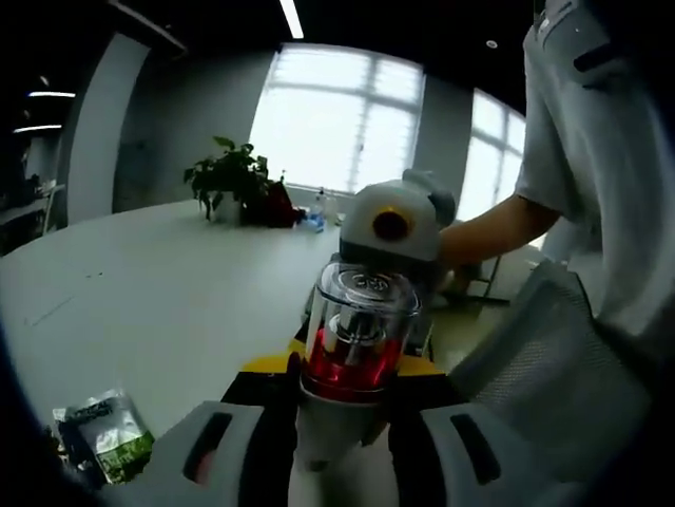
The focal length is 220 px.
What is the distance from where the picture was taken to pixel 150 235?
0.502 meters

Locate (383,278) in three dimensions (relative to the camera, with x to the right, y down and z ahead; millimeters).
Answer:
(18, 11, 95)

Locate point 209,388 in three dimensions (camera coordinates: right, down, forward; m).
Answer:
(-0.134, 0.135, 0.165)

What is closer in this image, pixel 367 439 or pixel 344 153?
pixel 367 439

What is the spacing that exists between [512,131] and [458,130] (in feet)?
3.260

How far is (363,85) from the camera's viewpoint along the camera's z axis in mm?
1994

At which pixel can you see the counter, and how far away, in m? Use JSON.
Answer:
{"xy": [158, 296], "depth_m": 0.270}

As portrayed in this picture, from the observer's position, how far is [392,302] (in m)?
0.084

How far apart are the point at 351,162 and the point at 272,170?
85.9 cm

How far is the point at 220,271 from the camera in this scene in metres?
0.416

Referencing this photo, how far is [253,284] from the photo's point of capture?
0.402 meters

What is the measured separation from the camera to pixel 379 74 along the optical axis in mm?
1950

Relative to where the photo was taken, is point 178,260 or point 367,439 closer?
point 367,439

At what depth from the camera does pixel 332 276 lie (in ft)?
0.308

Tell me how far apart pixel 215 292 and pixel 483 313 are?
9.095 ft

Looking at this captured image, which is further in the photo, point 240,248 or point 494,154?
point 494,154

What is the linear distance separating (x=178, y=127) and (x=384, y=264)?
10.247 feet

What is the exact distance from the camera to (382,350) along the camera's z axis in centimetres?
8.3
